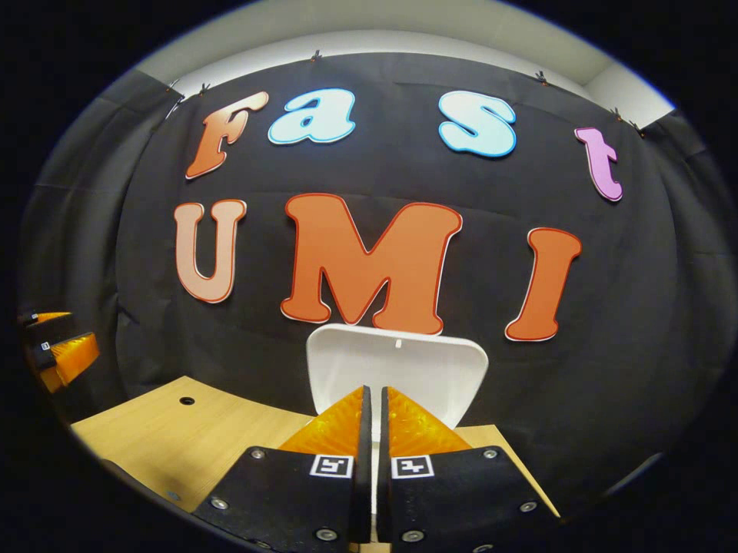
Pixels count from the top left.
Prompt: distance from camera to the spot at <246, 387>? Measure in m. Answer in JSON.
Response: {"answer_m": 0.585}

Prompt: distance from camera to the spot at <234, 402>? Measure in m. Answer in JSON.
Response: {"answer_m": 0.582}

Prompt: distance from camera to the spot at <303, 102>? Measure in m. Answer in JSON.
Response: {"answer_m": 0.456}

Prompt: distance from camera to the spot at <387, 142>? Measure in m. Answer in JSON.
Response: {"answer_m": 0.437}

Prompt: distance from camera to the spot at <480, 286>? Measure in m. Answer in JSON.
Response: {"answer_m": 0.443}

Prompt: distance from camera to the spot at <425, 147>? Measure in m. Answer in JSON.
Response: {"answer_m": 0.426}

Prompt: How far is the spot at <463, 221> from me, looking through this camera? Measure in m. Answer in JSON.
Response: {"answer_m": 0.432}

